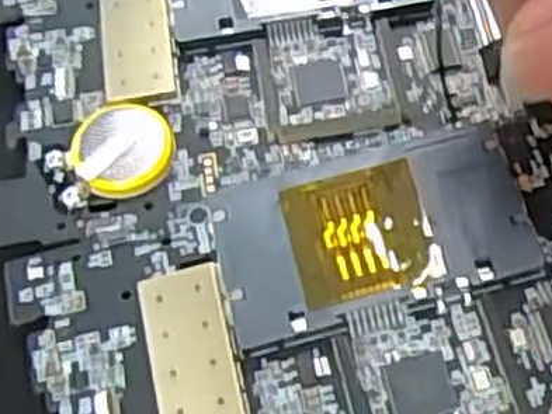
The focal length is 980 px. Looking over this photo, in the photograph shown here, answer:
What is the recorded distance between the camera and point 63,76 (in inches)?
8.33

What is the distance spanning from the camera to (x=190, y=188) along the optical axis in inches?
7.76

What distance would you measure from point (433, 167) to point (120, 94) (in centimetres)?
6.7

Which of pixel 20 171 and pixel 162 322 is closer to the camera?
pixel 162 322

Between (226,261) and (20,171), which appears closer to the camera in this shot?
(226,261)

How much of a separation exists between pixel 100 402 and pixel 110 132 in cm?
5.5

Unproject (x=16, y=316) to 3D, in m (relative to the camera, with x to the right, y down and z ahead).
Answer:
(-0.047, 0.020, 0.187)

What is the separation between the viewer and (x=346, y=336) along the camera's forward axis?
0.176 m

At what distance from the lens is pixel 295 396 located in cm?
17.3

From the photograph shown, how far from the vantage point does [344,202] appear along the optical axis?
0.185 metres

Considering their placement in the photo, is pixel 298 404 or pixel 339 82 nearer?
pixel 298 404

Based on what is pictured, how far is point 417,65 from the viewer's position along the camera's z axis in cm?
20.5

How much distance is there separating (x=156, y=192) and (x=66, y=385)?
0.134ft

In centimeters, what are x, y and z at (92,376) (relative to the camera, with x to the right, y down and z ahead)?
(-3.2, 3.0, 17.9)

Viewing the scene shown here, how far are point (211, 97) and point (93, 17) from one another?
1.40 inches

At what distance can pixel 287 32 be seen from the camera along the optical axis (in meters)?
0.211

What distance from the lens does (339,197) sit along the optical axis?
185mm

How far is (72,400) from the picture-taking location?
17.8 centimetres

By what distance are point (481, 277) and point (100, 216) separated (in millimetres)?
75

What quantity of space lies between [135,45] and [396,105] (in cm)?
5.7

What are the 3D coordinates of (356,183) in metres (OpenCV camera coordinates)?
(0.015, -0.005, 0.186)
